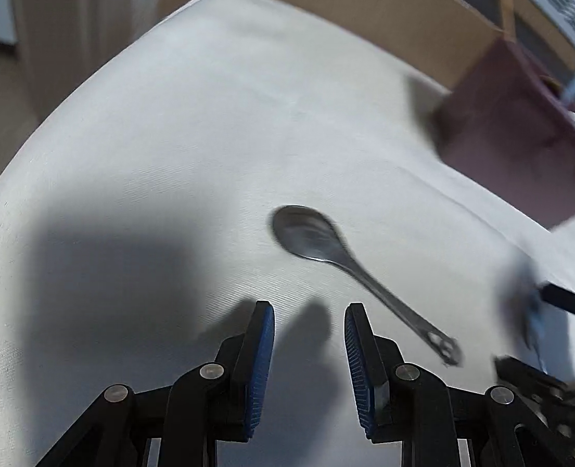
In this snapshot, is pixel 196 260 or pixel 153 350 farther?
pixel 196 260

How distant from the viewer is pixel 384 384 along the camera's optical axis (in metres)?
0.075

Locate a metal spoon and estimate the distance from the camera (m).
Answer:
(321, 238), 0.163 m

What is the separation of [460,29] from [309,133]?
227mm

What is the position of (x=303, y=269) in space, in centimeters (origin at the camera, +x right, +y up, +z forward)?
(0.8, -1.7, 15.2)

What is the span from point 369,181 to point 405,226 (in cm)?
3.6

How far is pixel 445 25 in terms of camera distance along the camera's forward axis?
0.247 m

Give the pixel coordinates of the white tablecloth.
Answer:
(149, 133)

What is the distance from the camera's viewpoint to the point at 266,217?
156 mm

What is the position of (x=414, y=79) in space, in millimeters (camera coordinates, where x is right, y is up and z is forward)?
(127, 155, 278)

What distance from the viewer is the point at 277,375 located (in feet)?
0.417

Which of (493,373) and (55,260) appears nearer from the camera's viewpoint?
(55,260)

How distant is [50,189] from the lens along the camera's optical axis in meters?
0.119

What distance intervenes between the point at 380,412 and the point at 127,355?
95 mm

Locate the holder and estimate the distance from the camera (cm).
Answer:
[514,124], 17.5 cm

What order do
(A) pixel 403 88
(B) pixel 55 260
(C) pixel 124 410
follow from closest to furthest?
(C) pixel 124 410 < (B) pixel 55 260 < (A) pixel 403 88

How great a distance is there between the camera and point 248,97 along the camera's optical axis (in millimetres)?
186

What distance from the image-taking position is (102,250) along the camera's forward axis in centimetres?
12.1

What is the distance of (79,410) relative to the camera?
0.091 m

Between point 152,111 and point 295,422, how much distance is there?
17.0 cm
